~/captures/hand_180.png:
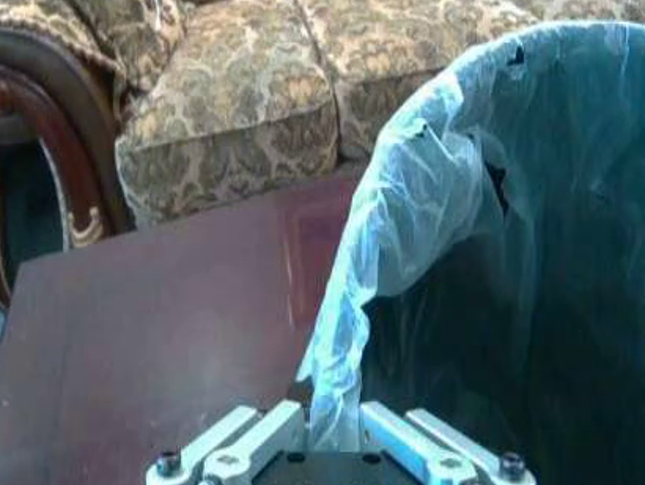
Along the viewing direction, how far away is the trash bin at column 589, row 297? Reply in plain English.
The camera is separated from the trash bin at column 589, row 297 by 28.2 cm.

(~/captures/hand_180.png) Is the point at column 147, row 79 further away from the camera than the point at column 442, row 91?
Yes.

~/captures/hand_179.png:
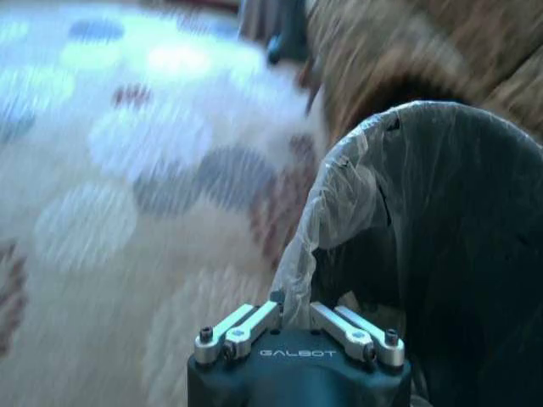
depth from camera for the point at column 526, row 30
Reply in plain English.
Looking through the camera, the point at column 526, row 30 is about 102.1 cm away.

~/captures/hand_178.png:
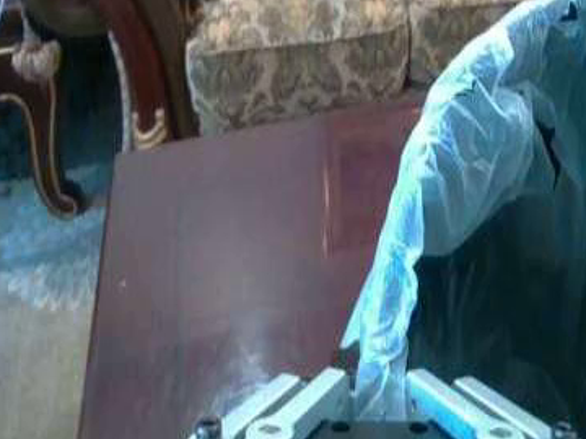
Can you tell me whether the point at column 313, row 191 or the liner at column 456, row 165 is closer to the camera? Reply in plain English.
Of the point at column 313, row 191 and the liner at column 456, row 165, the one in front from the camera's view is the liner at column 456, row 165.

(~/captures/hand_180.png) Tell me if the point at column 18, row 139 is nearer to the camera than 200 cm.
Yes.

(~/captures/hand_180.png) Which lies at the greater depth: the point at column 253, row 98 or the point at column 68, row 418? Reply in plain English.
Comparing the point at column 253, row 98 with the point at column 68, row 418, the object at greater depth is the point at column 253, row 98.

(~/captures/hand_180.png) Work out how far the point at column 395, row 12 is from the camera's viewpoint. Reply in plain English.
The depth of the point at column 395, row 12 is 134.7 cm.

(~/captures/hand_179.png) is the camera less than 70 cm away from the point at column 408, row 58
Yes.

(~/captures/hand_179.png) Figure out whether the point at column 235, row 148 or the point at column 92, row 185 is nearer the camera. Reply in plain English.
Of the point at column 235, row 148 and the point at column 92, row 185, the one nearer the lens is the point at column 92, row 185.

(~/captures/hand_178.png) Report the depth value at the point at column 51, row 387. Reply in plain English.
From where the picture was taken, the point at column 51, row 387 is about 121.7 cm away.

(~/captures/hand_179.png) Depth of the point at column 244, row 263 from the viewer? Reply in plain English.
The estimated depth of the point at column 244, row 263 from the camera is 98.3 cm.

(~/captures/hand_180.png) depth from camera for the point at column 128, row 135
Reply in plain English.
The depth of the point at column 128, row 135 is 113.9 cm.

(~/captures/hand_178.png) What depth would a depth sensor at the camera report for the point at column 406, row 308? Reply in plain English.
Along the camera's viewing axis, the point at column 406, row 308 is 16.1 cm out.

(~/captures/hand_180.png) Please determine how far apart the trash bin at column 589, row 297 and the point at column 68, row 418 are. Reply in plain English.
The trash bin at column 589, row 297 and the point at column 68, row 418 sit about 54.8 cm from each other.

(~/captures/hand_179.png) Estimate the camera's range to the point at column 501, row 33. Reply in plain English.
Measured from the camera, the point at column 501, row 33 is 102.4 cm away.

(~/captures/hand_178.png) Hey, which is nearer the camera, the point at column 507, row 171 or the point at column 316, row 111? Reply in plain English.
Of the two, the point at column 507, row 171 and the point at column 316, row 111, the one nearest the camera is the point at column 507, row 171.

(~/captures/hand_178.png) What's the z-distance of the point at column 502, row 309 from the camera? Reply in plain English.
The point at column 502, row 309 lies at roughly 26.3 cm from the camera.

